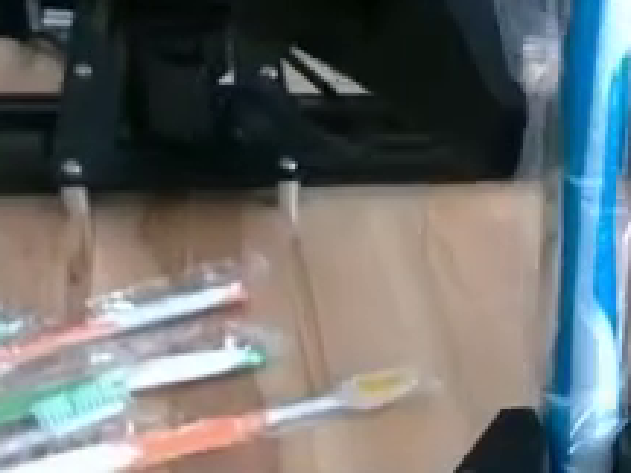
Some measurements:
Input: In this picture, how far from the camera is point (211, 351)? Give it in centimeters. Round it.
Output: Close to 43 cm.
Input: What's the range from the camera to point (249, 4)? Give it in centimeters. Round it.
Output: 17 cm.
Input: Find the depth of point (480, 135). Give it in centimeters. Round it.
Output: Somewhere near 11 cm.
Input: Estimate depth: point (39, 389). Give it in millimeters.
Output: 403 mm.
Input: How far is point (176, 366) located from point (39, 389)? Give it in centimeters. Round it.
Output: About 5 cm, straight-line.
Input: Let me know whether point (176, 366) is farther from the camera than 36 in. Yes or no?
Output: no
